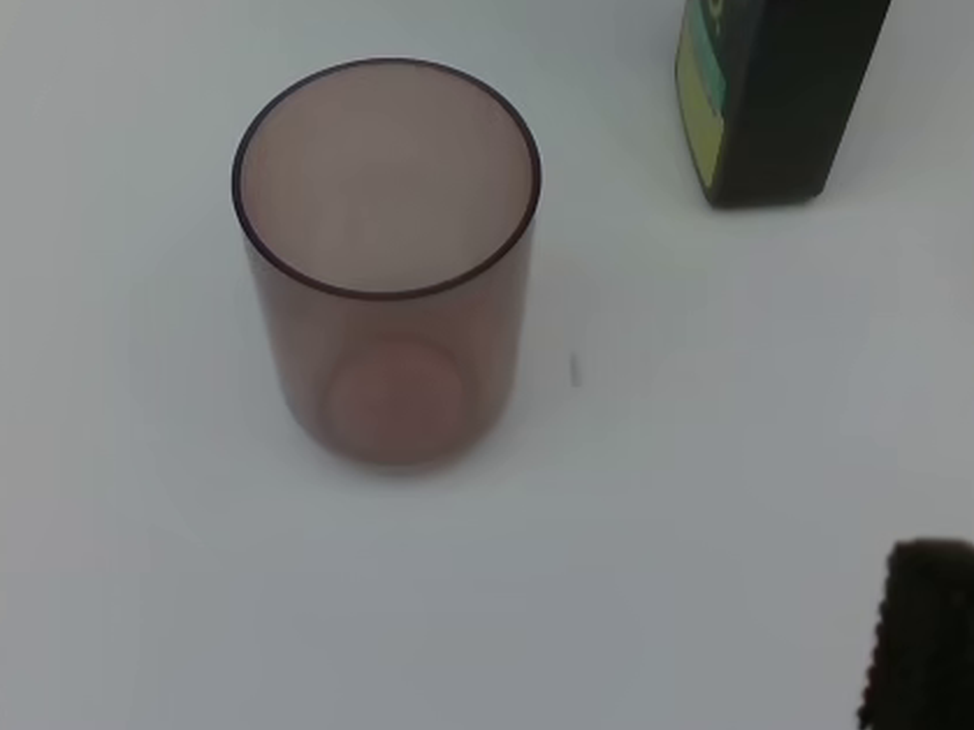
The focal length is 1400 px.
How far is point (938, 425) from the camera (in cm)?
40.1
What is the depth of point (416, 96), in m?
0.346
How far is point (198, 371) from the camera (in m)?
0.404
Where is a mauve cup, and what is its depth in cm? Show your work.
Position in the image: (386, 174)
Opposite edges: (251, 263), (527, 263)
Size in the image = 527 − 251 = 276 px
Physical size ≈ 6.5 cm
Depth = focal length × physical size / size in the image = 1400 × 6.5 / 276 = 33.0 cm
